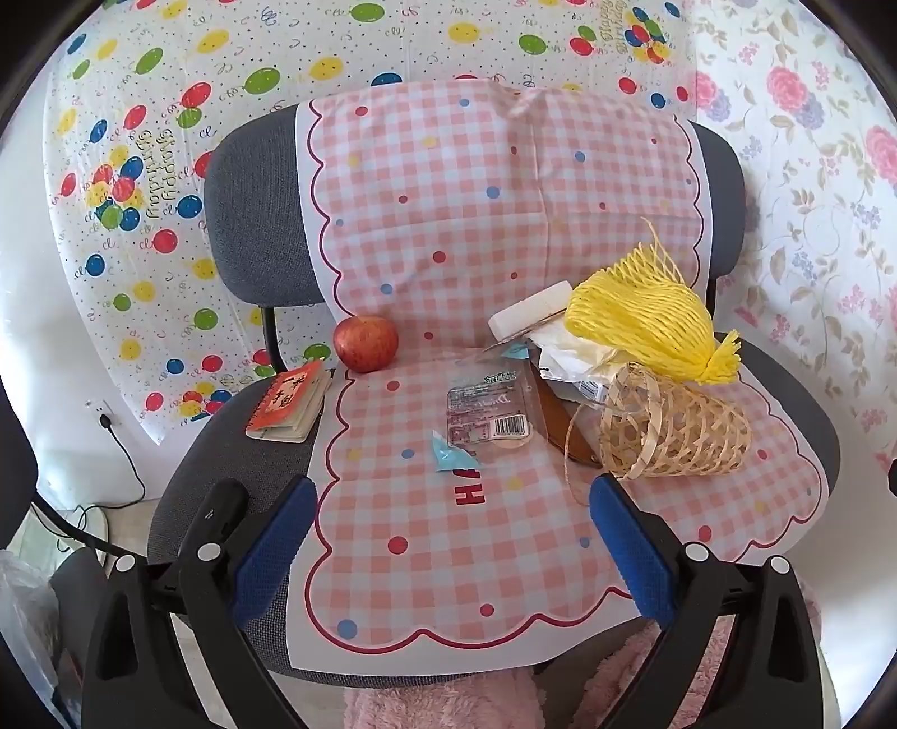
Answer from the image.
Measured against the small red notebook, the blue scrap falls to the right in the image.
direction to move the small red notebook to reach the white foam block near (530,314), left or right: right
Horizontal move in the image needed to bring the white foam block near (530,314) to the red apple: left.
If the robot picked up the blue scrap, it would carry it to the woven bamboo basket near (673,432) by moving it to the right in the frame.
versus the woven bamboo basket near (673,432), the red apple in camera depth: farther
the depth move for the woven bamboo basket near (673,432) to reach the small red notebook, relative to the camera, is farther
